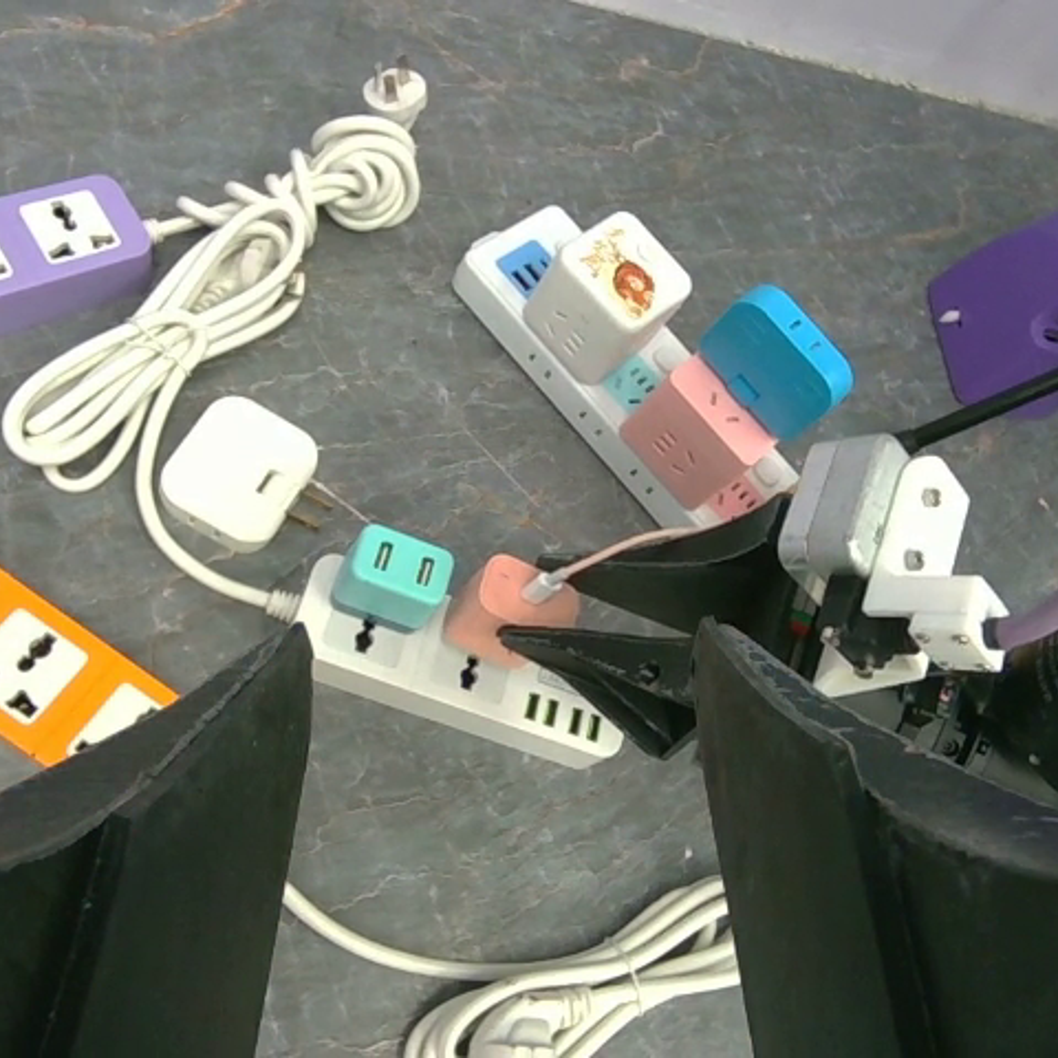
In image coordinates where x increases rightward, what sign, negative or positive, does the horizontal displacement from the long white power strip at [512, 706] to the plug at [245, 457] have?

Negative

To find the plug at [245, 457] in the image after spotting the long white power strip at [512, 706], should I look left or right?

Left

